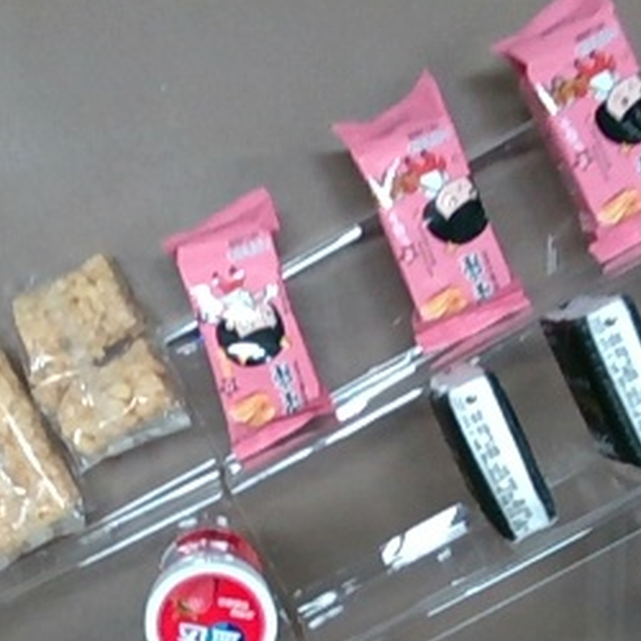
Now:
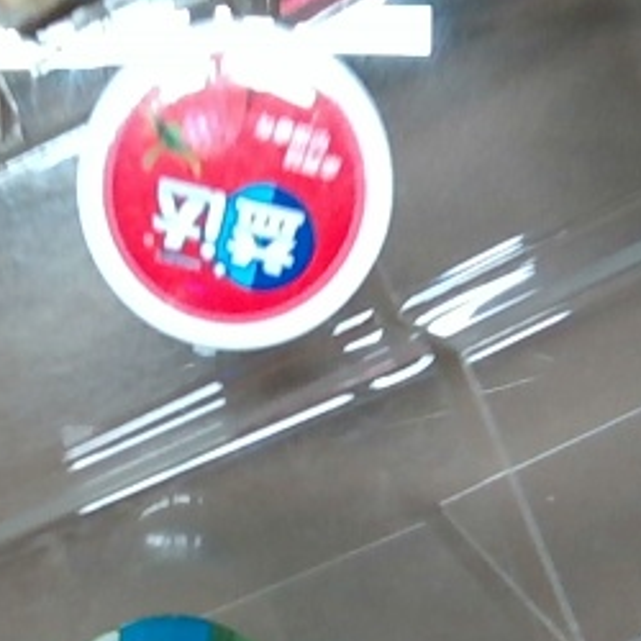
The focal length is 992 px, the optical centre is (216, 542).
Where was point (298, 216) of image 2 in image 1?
[238, 634]
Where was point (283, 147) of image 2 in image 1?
[229, 608]
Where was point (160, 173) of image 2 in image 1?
[179, 620]
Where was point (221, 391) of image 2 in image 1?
hidden
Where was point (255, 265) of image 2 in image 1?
out of view
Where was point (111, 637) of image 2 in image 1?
out of view
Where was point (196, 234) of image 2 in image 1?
out of view
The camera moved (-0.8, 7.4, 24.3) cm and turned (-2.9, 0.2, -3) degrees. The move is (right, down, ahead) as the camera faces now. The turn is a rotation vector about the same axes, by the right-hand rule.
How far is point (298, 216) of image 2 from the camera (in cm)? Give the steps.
Same point in image 1: (238, 634)
Lens distortion: small
Without the rotation = (238, 634) rotated by (2.9, -0.2, 3) degrees = (231, 585)
Disparity in y = 585 - 216 = 369 px
Pixels from centre = 585 - 542 = 43 px
Depth = (focal length · move down - pixels from centre · move ahead) / disparity = (992 · 7.4 - 43 · 24.3) / 369 = (7340.8 - 1044.9) / 369 = 6295.9 / 369 = 17.1 cm
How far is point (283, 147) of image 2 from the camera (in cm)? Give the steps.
Same point in image 1: (229, 608)
Lens distortion: small
Without the rotation = (229, 608) rotated by (2.9, -0.2, 3) degrees = (223, 558)
Disparity in y = 558 - 147 = 411 px
Pixels from centre = 558 - 542 = 16 px
Depth = (focal length · move down - pixels from centre · move ahead) / disparity = (992 · 7.4 - 16 · 24.3) / 411 = (7340.8 - 388.8) / 411 = 6952 / 411 = 16.9 cm
